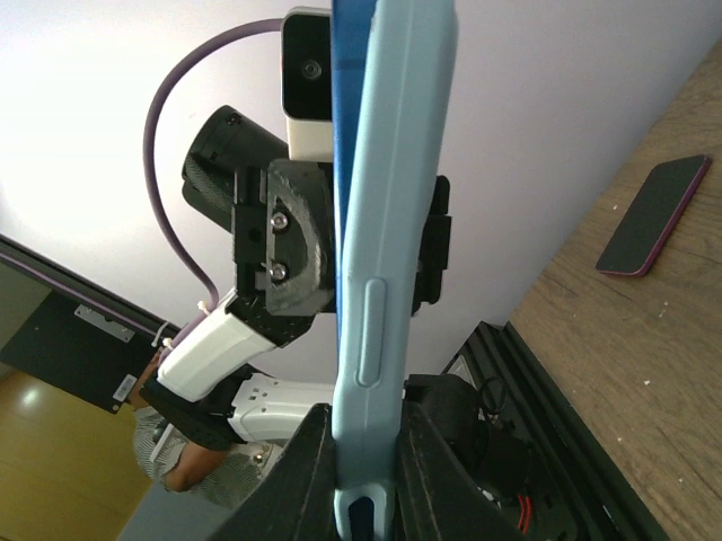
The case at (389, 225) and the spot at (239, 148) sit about 0.226 meters from each other.
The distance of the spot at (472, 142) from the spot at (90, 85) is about 0.554 meters.
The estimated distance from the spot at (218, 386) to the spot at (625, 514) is 0.398 meters.
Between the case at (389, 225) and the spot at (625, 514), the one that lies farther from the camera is the spot at (625, 514).
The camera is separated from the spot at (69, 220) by 0.689 meters.
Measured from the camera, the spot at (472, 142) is 0.654 meters away.
